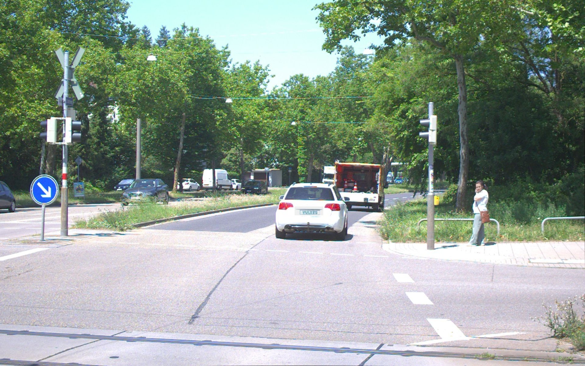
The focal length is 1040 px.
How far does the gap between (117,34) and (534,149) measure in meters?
37.8

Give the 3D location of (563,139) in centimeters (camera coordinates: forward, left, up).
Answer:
(4081, -1065, 156)

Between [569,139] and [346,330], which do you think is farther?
[569,139]

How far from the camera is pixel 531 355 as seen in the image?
30.4 ft

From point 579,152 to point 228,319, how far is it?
34.6m

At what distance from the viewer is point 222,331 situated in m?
10.5

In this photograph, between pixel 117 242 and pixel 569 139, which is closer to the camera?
pixel 117 242

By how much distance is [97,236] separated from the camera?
80.4 feet

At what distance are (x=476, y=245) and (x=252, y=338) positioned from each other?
48.0 feet

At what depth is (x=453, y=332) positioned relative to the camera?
34.3 feet

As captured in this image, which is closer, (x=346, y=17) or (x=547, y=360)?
(x=547, y=360)

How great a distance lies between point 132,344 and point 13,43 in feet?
144

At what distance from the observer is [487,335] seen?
10252 millimetres

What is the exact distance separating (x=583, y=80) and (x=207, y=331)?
3546 cm

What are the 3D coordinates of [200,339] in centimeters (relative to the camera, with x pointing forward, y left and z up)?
(988, 85, -150)

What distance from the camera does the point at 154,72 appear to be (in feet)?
218

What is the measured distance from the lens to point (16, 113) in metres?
65.2

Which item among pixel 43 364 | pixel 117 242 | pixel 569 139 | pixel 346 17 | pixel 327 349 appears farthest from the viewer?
pixel 569 139

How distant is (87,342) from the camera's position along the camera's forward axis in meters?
9.61

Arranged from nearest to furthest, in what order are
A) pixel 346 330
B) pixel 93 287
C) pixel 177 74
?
pixel 346 330, pixel 93 287, pixel 177 74

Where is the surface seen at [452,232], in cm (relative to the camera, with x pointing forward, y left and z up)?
(2536, -395, -128)

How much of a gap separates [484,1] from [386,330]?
17.6 meters

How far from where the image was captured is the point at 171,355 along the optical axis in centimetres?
888
